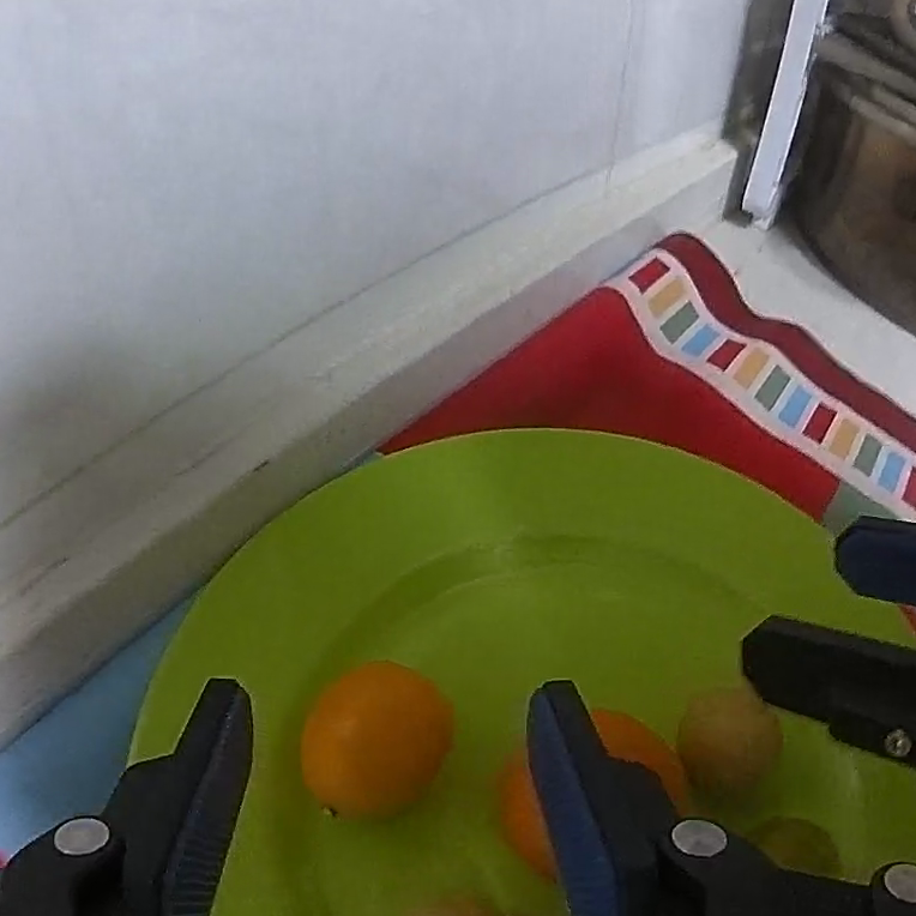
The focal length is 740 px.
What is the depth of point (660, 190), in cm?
28.7
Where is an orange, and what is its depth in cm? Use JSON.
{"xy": [374, 745], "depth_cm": 15.2}
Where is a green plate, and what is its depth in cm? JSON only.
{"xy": [507, 560], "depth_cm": 20.5}
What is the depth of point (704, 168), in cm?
31.1
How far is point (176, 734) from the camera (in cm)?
16.3
